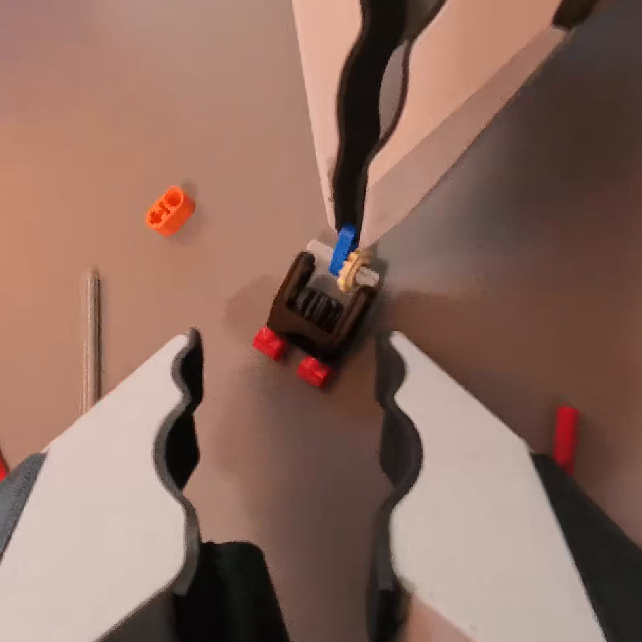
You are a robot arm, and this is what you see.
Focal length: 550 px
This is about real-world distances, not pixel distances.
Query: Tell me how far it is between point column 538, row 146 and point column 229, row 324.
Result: about 99 mm
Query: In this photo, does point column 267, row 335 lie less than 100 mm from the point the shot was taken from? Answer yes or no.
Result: no
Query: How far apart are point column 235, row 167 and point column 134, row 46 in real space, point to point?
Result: about 63 mm
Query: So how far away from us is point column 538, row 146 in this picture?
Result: about 158 mm
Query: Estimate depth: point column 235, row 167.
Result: about 182 mm
